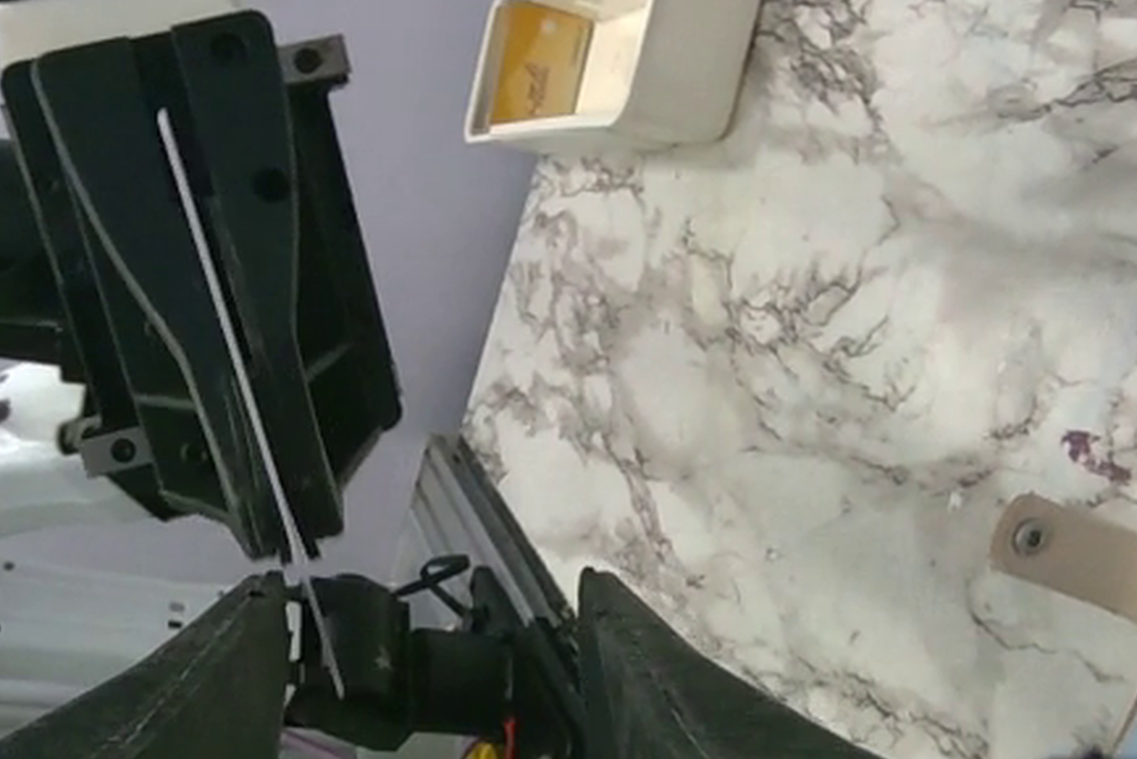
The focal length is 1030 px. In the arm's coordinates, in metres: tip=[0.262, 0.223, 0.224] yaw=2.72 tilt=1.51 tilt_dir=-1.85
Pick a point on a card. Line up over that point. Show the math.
Card: at (227, 319)
Spot straight below the gripper: right of the picture
Error right in the picture ≈ -0.031 m
Error up in the picture ≈ 0.064 m
Picture right, in the arm's axes = (cos(yaw), sin(yaw)) = (cos(2.72), sin(2.72)) = (-0.912, 0.409)
Picture up, in the arm's axes = (-sin(yaw), cos(yaw)) = (-0.409, -0.912)
Move = error right · picture right + error up · picture up = -0.031 · (-0.912, 0.409) + 0.064 · (-0.409, -0.912) = (0.002, -0.071) m
New position = tip + move = (0.262, 0.223) + (0.002, -0.071) = (0.264, 0.152) m
Length of the move = √(0.002² + (-0.071)²) = 0.071 m
Already lined up (within 0.02 m)? 0.071 ≥ 0.02, so no
